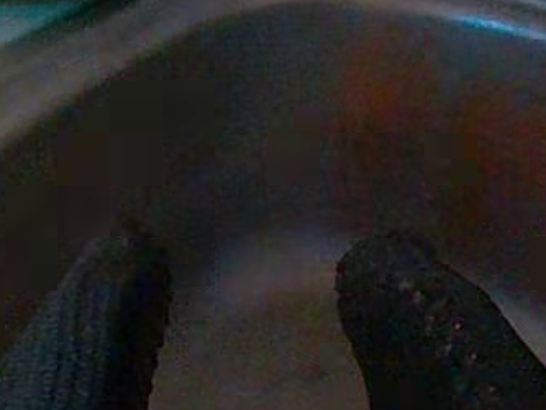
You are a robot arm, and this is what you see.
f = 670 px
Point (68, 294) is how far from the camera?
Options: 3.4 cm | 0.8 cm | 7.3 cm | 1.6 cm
7.3 cm
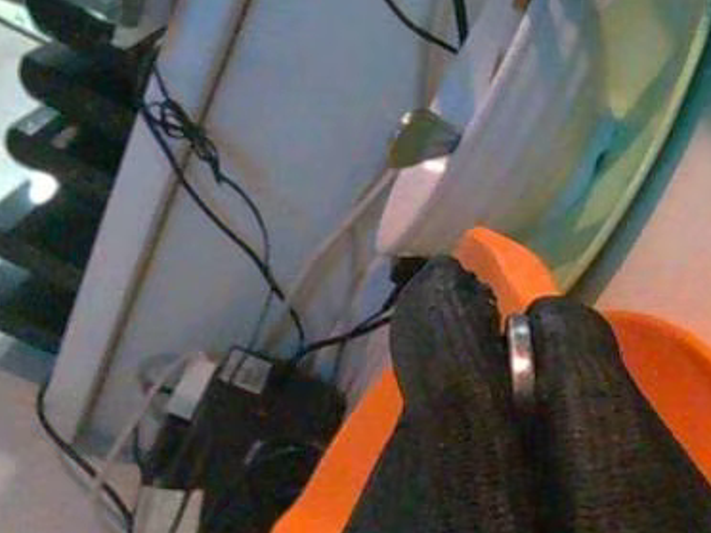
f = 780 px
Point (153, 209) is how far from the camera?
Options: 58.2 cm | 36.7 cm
58.2 cm
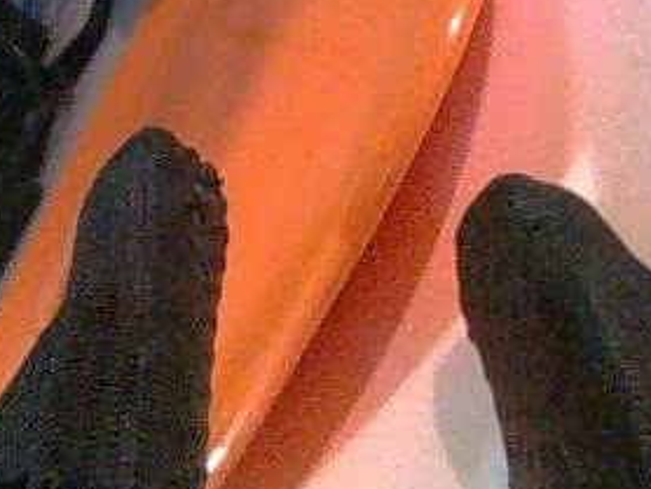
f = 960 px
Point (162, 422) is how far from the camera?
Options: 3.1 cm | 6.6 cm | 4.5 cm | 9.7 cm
6.6 cm
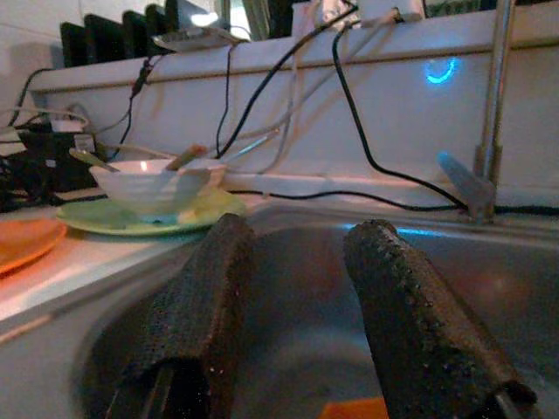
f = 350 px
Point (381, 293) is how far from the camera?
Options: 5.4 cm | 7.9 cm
7.9 cm
